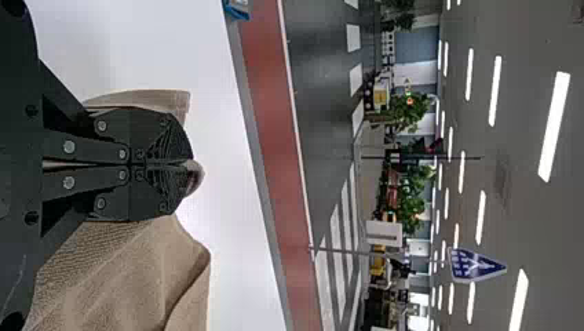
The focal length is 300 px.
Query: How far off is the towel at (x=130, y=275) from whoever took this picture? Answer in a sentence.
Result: The range from the camera to the towel at (x=130, y=275) is 30.6 cm.
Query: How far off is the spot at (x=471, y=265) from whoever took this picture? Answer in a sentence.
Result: The range from the camera to the spot at (x=471, y=265) is 287.7 cm.
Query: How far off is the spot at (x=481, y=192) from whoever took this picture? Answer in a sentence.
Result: The range from the camera to the spot at (x=481, y=192) is 631.4 cm.
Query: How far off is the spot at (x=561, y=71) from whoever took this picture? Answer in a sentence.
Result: The range from the camera to the spot at (x=561, y=71) is 321.2 cm.
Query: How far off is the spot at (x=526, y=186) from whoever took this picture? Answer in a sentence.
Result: The range from the camera to the spot at (x=526, y=186) is 406.0 cm.
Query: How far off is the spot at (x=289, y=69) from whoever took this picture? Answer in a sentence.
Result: The range from the camera to the spot at (x=289, y=69) is 303.5 cm.
